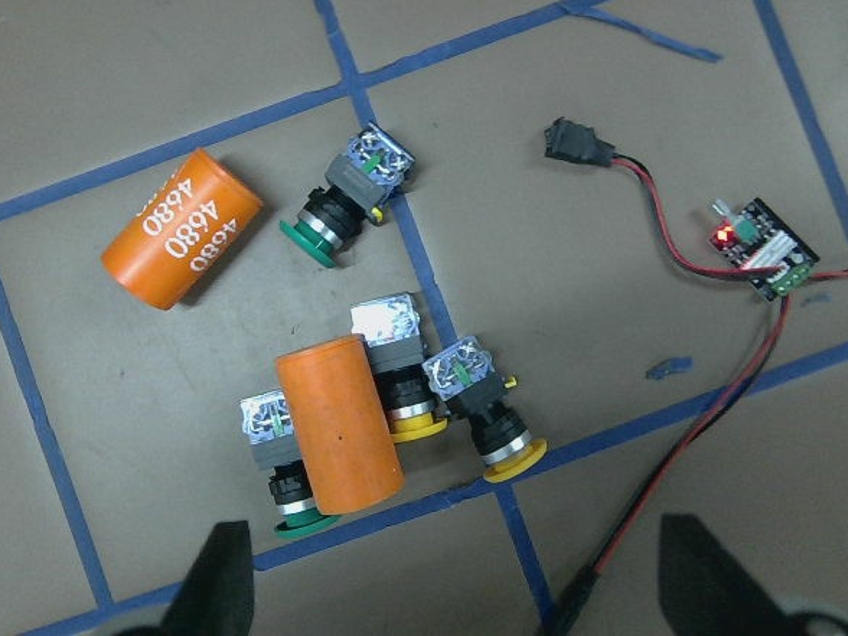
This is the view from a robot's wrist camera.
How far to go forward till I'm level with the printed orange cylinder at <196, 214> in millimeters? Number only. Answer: 192
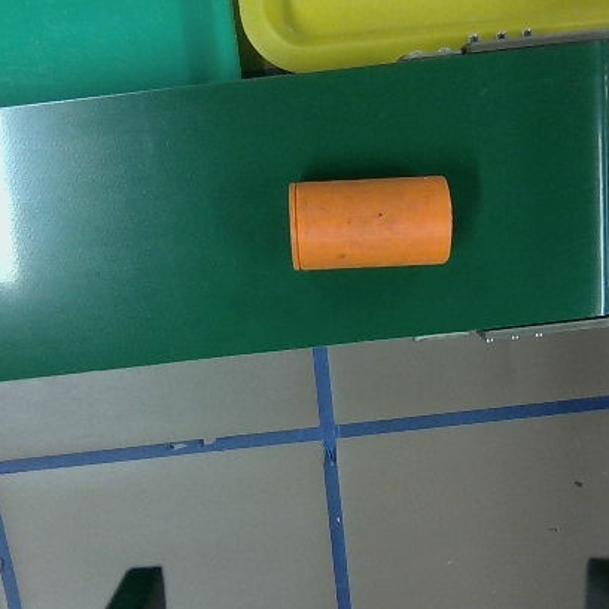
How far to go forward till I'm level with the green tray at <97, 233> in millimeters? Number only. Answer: 231
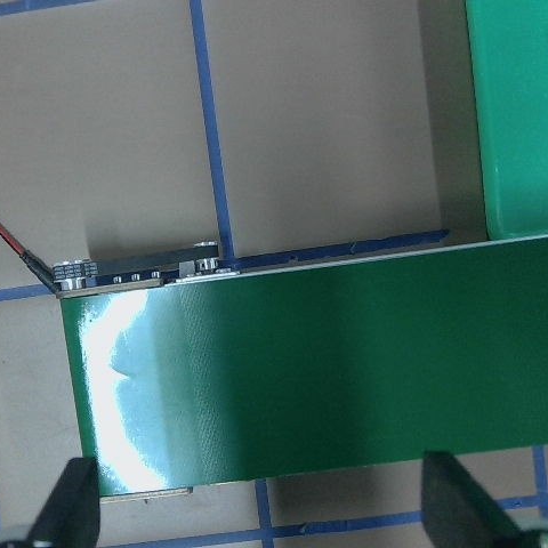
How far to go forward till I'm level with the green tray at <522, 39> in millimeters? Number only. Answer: 304
